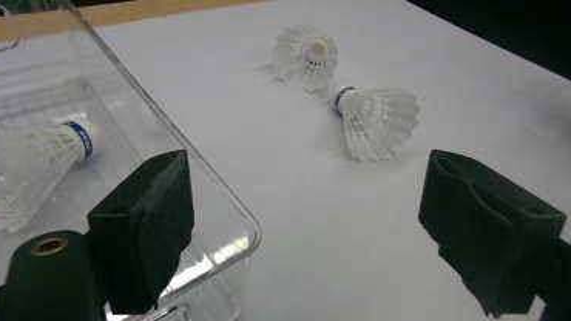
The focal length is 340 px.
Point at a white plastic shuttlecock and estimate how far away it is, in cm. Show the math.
Position in the image: (378, 111)
Opposite edges: (344, 123), (415, 125)
Apparent size = √((415 − 344)² + (125 − 123)²) = 71 px
Actual size ≈ 5.9 cm
Distance = focal length × actual size ÷ apparent size = 340 × 5.9 ÷ 71 = 28.3 cm
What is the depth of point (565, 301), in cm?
6.2
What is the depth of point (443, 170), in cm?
8.9
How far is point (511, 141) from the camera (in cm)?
34.0
